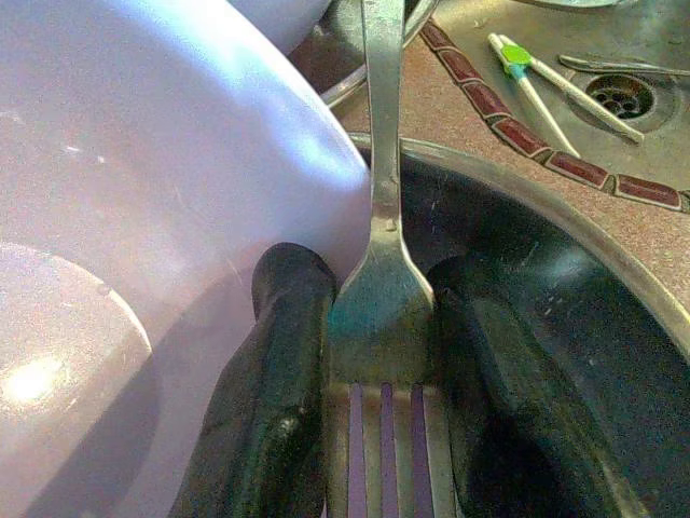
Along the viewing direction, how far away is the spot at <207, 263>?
11.0 centimeters
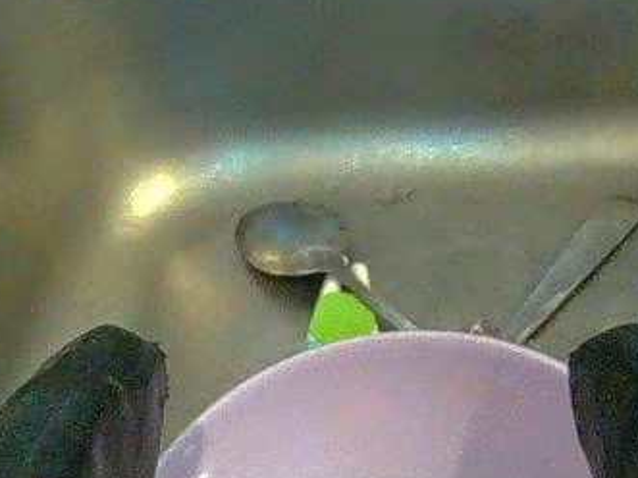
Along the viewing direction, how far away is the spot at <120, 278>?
32.2 centimeters
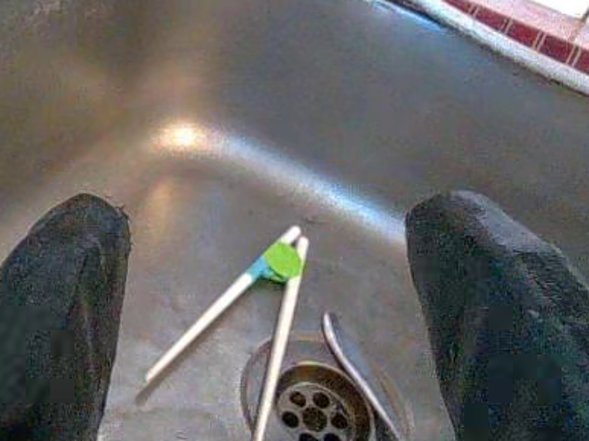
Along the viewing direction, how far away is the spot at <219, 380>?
30.8 centimeters
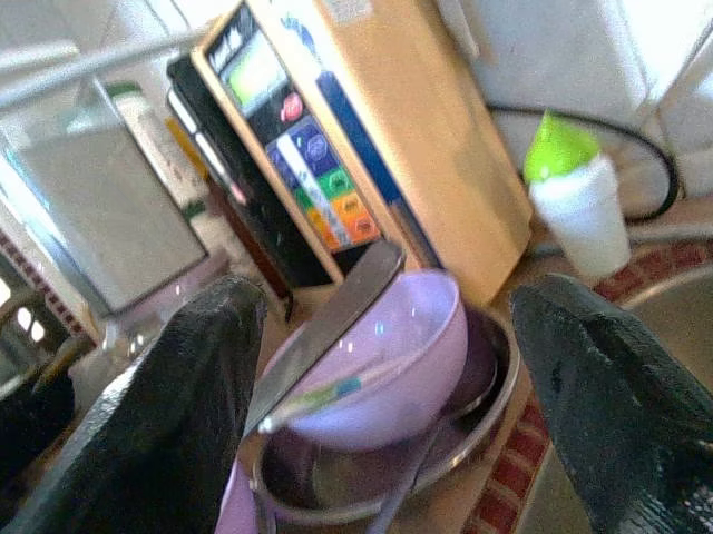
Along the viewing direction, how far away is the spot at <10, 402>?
49.1 centimeters
